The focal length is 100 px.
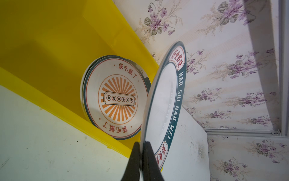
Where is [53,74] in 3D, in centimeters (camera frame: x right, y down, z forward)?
(-18.1, -2.8, 20.6)

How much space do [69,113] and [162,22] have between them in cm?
35.5

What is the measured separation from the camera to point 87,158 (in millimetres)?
220

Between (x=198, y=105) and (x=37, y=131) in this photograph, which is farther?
(x=198, y=105)

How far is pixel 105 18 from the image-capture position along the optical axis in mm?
261

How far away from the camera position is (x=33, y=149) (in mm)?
170

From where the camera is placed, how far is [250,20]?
0.29 m

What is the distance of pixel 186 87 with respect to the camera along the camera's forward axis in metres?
0.54

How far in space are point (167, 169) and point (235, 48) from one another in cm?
47.9

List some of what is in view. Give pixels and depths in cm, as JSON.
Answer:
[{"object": "green-rimmed plate", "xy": [166, 100], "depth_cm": 14.6}, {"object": "sunburst plate", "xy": [117, 96], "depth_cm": 23.8}]

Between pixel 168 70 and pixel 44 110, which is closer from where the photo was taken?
pixel 168 70

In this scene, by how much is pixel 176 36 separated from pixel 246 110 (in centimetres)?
58.2

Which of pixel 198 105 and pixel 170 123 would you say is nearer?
pixel 170 123

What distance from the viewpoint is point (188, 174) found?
19.06 inches

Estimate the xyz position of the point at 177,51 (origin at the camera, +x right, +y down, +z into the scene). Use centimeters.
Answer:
(4.7, -4.8, 13.6)

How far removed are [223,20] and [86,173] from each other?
1.707 ft

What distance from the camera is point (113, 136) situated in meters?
0.20

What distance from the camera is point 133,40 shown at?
27.9 cm
